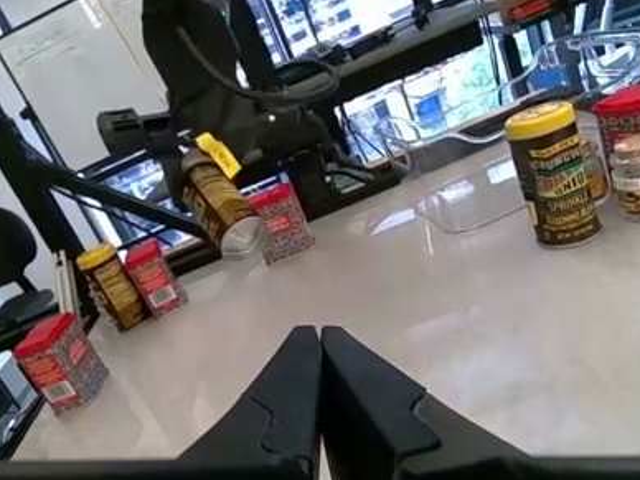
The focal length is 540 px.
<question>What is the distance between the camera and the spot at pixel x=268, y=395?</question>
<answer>Looks like 7.3 centimeters.</answer>
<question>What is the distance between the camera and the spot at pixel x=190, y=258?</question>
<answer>Looks like 78.0 centimeters.</answer>
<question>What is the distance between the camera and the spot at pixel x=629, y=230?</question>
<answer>Looks like 44.1 centimeters.</answer>
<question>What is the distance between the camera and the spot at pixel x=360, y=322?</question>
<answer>Looks like 46.7 centimeters.</answer>
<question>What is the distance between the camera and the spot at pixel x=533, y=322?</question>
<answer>Looks like 38.2 centimeters.</answer>
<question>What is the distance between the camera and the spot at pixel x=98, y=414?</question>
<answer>Looks like 49.0 centimeters.</answer>
